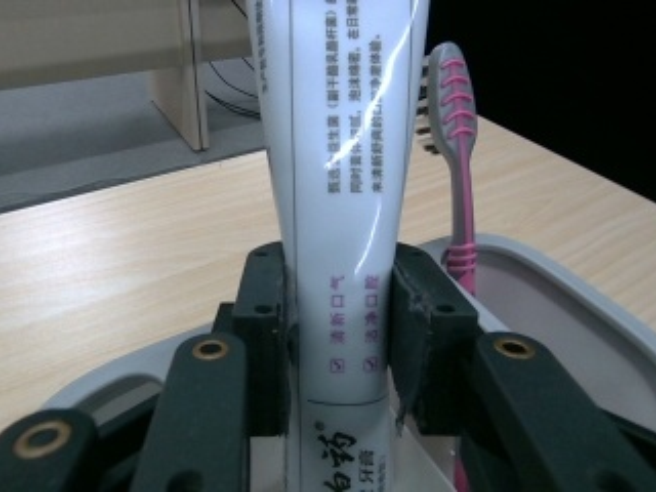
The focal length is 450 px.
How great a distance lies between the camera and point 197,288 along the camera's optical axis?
0.888 feet

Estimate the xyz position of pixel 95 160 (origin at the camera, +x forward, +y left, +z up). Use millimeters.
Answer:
(1545, 838, 307)

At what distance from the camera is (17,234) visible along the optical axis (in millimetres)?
290

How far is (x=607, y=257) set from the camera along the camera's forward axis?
1.093 ft

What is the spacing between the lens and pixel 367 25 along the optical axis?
0.08 m

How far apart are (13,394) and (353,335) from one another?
202 mm

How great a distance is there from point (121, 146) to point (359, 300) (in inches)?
70.04

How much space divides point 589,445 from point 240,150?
173.5cm

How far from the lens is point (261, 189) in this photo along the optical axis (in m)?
0.36

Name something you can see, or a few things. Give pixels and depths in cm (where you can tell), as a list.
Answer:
- toothpaste tube (331, 185): 8.8 cm
- pink toothbrush (458, 154)

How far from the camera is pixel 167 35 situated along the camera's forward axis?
1362 millimetres

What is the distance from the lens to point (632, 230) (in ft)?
1.19

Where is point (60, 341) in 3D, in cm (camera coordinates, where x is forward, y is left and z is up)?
(23.0, 14.4, -5.1)

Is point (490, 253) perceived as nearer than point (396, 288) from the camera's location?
No

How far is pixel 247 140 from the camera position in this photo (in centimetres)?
176.1

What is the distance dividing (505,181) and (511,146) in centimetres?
7.6

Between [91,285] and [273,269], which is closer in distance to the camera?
[273,269]

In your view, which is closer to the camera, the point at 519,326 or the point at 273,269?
the point at 273,269
